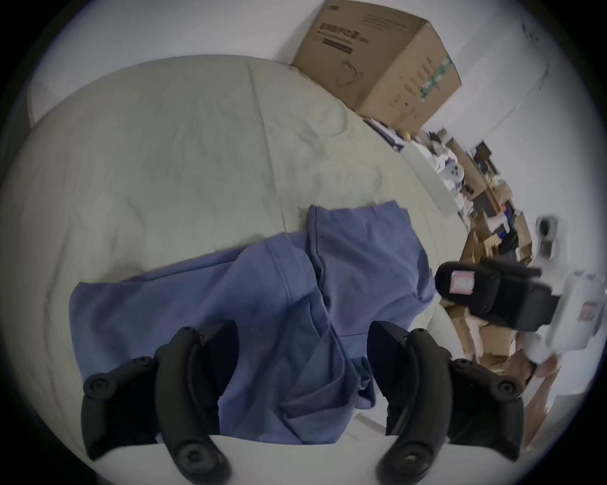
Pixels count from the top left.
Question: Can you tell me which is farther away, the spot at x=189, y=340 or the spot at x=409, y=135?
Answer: the spot at x=409, y=135

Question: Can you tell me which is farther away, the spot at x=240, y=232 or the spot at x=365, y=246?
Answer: the spot at x=365, y=246

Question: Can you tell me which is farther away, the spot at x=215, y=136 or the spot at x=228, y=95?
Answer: the spot at x=228, y=95

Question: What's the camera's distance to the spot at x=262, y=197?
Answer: 18.9 cm

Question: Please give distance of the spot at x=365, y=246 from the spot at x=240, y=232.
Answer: 13.4 cm

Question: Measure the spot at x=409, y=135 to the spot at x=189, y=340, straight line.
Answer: 101.7 cm

